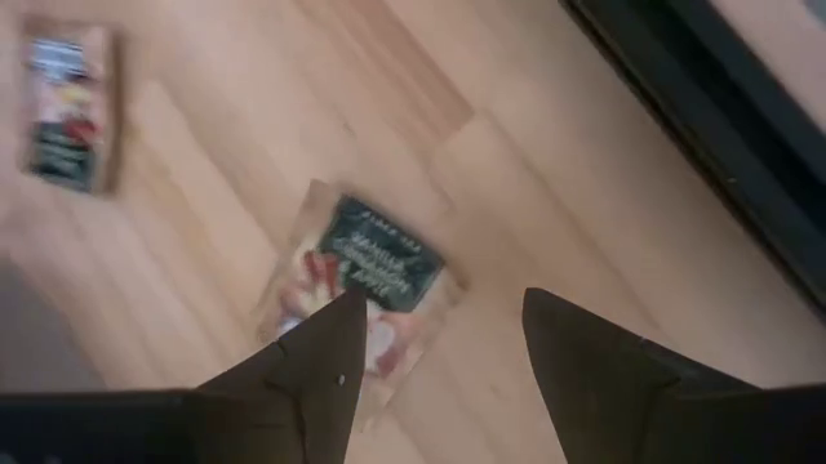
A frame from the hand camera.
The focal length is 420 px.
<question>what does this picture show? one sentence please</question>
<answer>a dark two-fingered gripper is above a light wooden surface with two small packets lying on it.</answer>
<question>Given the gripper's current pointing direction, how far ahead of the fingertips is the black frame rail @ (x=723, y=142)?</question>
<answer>1.2 cm.</answer>
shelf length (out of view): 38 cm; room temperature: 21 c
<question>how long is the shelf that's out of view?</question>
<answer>38 cm</answer>
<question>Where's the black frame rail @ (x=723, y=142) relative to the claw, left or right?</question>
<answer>Right.</answer>
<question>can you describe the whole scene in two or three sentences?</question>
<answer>the view looks down at a light wood surface made of strips, with two packets lying on it that have dark labels and colourful pictures. dark gripper fingers come in from the bottom edge, with one partly covering the nearer packet. a long black bar or edge runs diagonally across the top right corner, and the image is a bit blurry.</answer>
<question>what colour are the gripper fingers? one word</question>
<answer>black</answer>
